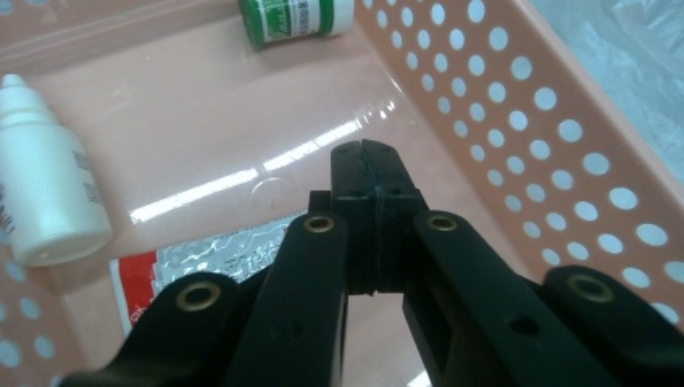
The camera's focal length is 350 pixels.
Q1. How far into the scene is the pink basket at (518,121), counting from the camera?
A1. 14.7 cm

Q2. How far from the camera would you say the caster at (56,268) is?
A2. no caster visible

